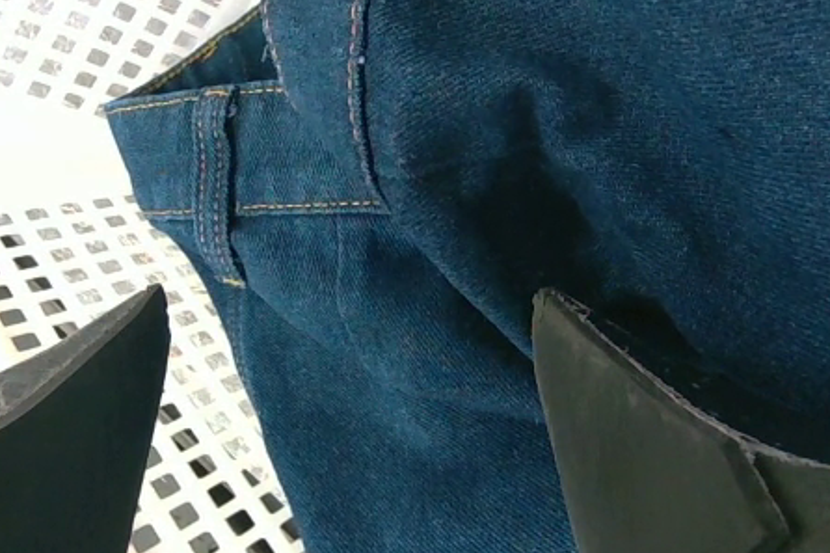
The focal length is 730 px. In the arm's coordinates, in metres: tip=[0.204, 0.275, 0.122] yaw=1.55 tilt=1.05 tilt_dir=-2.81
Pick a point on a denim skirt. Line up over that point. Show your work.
Denim skirt: at (661, 38)
Spot straight below the gripper: (427, 300)
Error right in the picture ≈ 0.062 m
Error up in the picture ≈ 0.043 m
Picture right, in the arm's axes = (cos(yaw), sin(yaw)) = (cos(1.55), sin(1.55)) = (0.021, 1.000)
Picture up, in the arm's axes = (-sin(yaw), cos(yaw)) = (-1.000, 0.021)
Move = error right × picture right + error up × picture up = 0.062 × (0.021, 1.000) + 0.043 × (-1.000, 0.021) = (-0.042, 0.063) m
Goal = tip + move = (0.204, 0.275) + (-0.042, 0.063) = (0.162, 0.338) m
Length of the move = √((-0.042)² + 0.063²) = 0.076 m
Lined up to begin with (within 0.02 m)? 0.076 ≥ 0.02, so no
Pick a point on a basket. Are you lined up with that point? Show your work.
Basket: at (47, 0)
Spot straight below the gripper: (427, 300)
Error right in the picture ≈ -0.141 m
Error up in the picture ≈ 0.101 m
Picture right, in the arm's axes = (cos(yaw), sin(yaw)) = (cos(1.55), sin(1.55)) = (0.021, 1.000)
Picture up, in the arm's axes = (-sin(yaw), cos(yaw)) = (-1.000, 0.021)
Move = error right × picture right + error up × picture up = -0.141 × (0.021, 1.000) + 0.101 × (-1.000, 0.021) = (-0.104, -0.139) m
Goal = tip + move = (0.204, 0.275) + (-0.104, -0.139) = (0.100, 0.136) m
Length of the move = √((-0.104)² + (-0.139)²) = 0.174 m
Lined up (within 0.02 m)? 0.174 ≥ 0.02, so no
